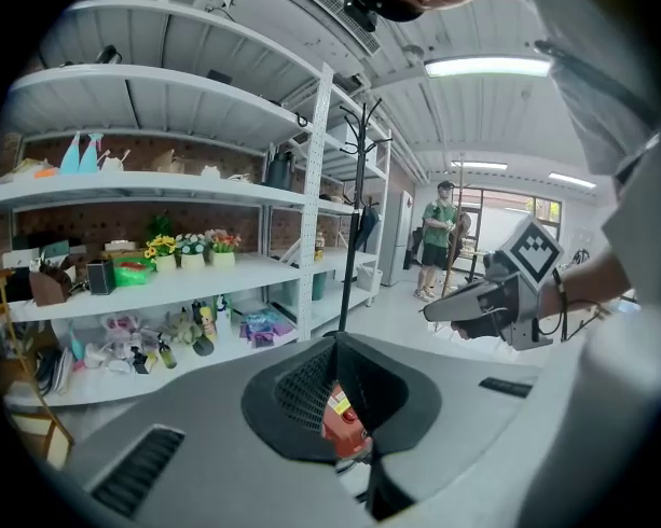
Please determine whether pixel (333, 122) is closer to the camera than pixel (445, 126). Yep.
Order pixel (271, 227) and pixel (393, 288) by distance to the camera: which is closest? Pixel (271, 227).
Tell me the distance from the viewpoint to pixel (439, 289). Roughly 2.56 meters.
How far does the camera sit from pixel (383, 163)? Roughly 2.71 meters.
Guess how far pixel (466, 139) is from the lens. Roughly 2.08 meters.
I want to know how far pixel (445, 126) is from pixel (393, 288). Roughly 3.03 meters.
